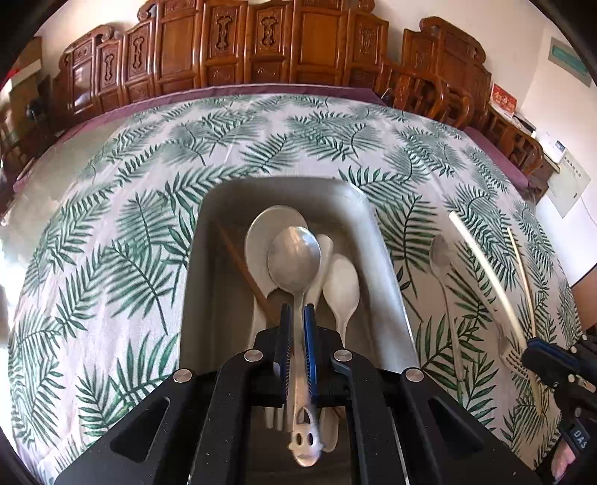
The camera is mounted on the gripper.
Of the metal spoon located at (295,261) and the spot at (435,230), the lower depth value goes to the metal spoon located at (295,261).
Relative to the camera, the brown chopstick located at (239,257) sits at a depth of 0.162 m.
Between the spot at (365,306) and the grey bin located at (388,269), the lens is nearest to the grey bin located at (388,269).
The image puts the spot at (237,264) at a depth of 0.163 m.
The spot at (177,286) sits 0.170 m from the camera.
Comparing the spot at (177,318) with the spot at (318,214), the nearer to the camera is the spot at (177,318).
